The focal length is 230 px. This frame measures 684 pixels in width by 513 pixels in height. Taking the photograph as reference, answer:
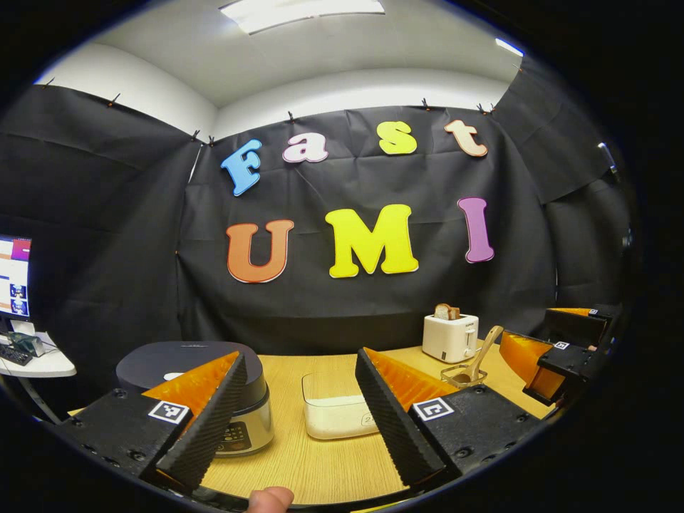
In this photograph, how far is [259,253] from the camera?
853 mm

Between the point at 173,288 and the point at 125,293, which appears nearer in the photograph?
the point at 125,293

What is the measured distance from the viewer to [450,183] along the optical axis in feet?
2.511

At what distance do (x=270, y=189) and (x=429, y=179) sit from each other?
2.175ft

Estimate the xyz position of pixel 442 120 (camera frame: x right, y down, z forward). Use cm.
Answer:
(50.9, -71.7, 80.6)

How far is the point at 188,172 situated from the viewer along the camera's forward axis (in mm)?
937

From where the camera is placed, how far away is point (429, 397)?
8.0cm

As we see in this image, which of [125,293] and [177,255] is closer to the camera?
[125,293]

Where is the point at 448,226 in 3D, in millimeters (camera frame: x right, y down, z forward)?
(391, -123, 751)

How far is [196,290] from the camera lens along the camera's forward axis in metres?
0.831

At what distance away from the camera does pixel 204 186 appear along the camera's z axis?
93.9cm

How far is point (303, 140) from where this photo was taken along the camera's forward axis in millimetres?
924

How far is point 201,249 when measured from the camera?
85.3 centimetres

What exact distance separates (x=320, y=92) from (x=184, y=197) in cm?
128.4

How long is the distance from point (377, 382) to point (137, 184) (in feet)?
3.739
